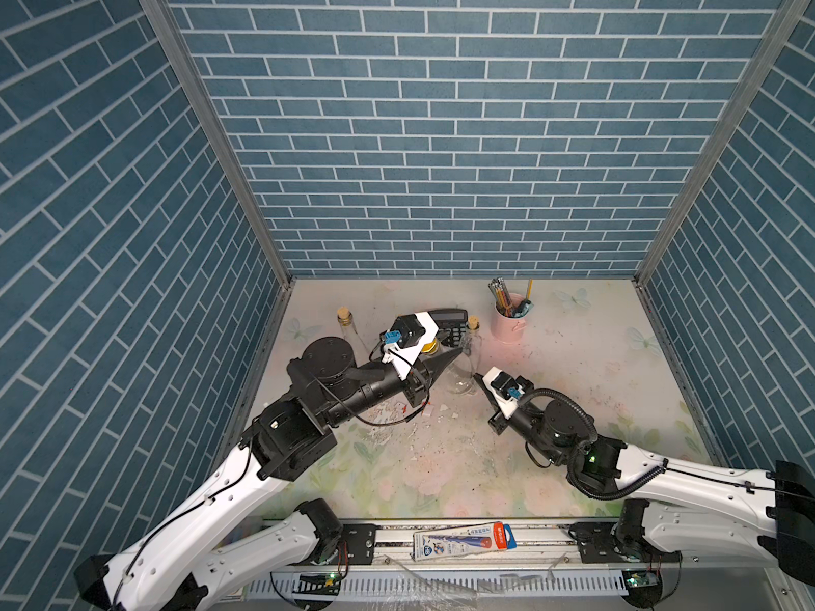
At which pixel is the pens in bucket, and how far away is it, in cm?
(497, 286), 97.0 cm
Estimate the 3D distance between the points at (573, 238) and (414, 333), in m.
0.873
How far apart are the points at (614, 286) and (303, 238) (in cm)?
100.6
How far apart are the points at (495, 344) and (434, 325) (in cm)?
63.6
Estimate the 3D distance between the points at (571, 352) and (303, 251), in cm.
88.2
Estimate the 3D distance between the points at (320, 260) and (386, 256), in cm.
22.0
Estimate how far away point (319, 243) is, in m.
1.173
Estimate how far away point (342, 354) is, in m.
0.423
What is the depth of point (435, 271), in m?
1.259
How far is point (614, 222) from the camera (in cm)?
110.2
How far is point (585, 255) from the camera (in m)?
1.206
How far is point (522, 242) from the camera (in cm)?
116.0
